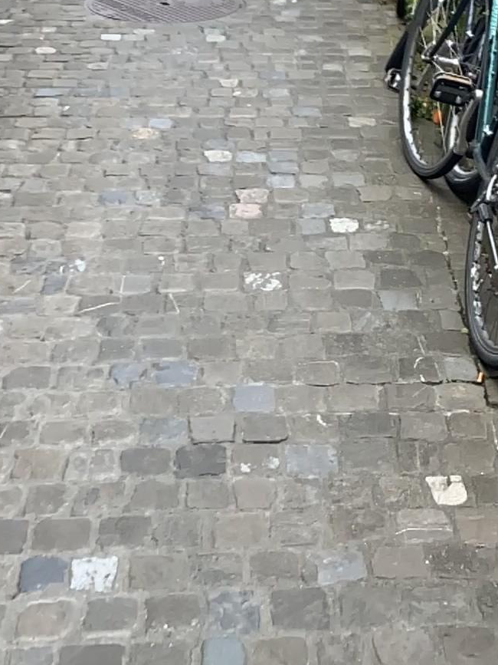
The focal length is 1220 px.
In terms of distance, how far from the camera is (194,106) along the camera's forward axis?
411 cm

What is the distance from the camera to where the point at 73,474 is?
2312mm

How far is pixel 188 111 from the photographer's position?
160 inches

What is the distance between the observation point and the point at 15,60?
451 cm

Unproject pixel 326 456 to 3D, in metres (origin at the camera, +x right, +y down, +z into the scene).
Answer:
(0.15, 0.23, 2.36)

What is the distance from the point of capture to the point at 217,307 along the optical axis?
2874 millimetres

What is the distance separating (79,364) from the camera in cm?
265

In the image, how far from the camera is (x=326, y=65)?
455 centimetres

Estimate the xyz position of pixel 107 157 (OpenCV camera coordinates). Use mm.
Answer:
(-430, -529, 3688)

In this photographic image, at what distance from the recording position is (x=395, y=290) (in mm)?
2939

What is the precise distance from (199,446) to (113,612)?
0.46m

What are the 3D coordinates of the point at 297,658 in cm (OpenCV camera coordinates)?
(7, 49, 192)

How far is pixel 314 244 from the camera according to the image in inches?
125
